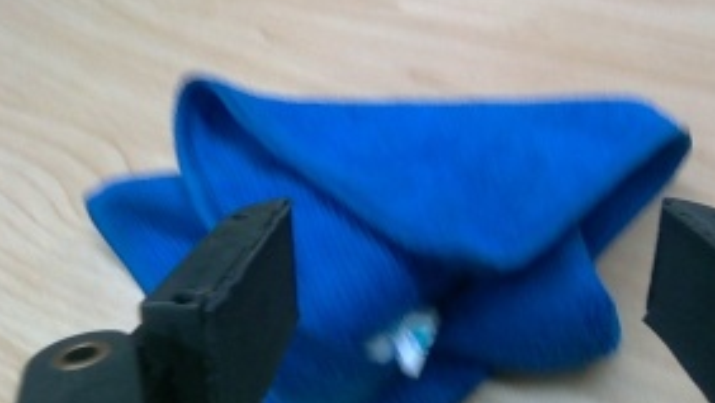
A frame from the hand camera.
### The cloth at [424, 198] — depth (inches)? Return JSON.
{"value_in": 5.9}

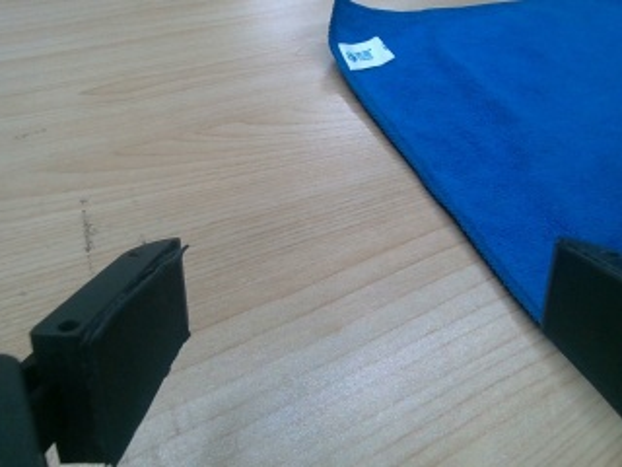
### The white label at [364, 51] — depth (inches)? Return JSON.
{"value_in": 10.5}

